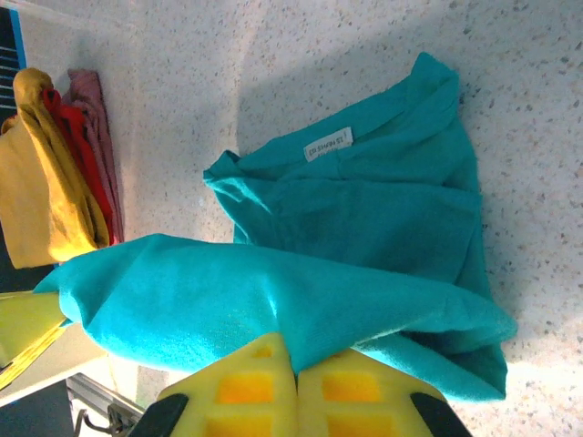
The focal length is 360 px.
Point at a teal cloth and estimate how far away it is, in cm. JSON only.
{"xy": [167, 302], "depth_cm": 13.6}
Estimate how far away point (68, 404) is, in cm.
72.0
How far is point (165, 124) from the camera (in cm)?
38.7
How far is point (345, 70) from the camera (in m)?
0.24
